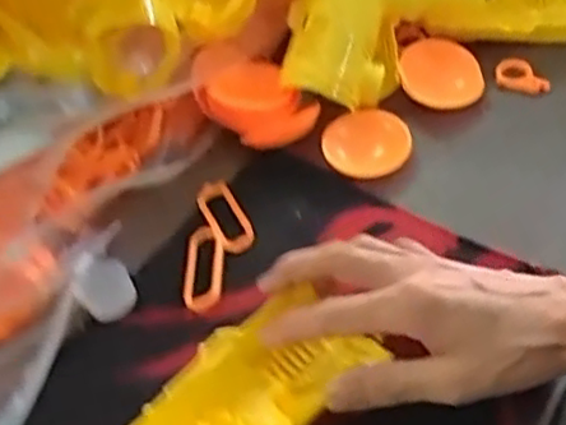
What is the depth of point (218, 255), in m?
0.471
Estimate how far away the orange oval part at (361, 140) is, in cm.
51.2
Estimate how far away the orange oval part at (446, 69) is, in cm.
54.9
